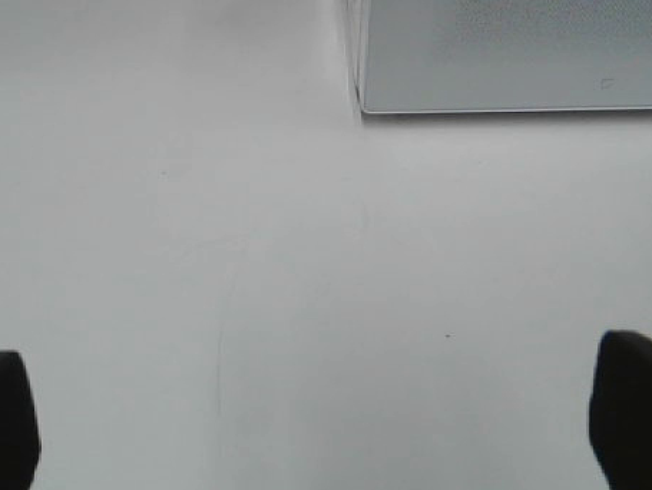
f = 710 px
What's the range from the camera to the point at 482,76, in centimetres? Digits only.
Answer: 51.3
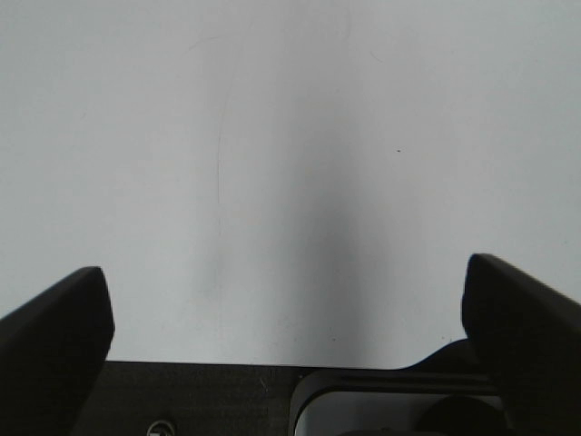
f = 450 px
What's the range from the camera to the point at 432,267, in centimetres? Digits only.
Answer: 33.8
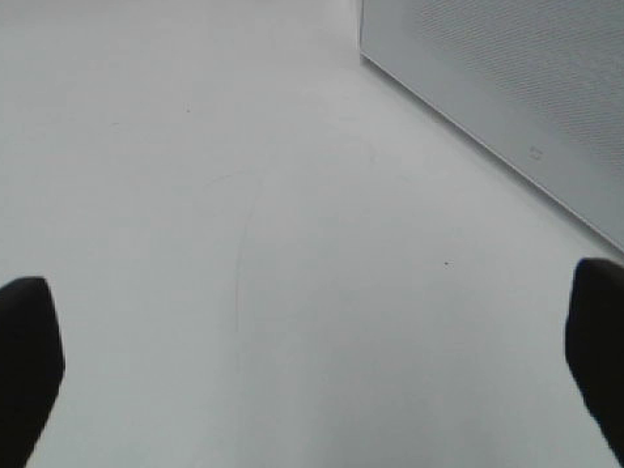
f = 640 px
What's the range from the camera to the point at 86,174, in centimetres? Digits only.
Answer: 47.2
